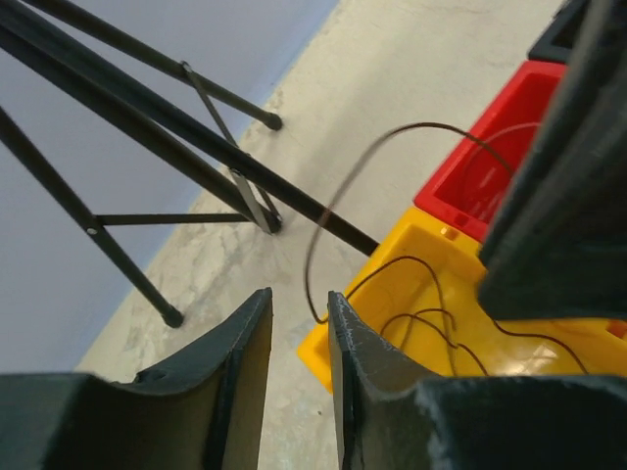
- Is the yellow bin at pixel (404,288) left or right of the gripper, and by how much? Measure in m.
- 0.069 meters to the right
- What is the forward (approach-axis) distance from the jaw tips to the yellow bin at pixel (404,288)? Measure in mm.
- 74 millimeters
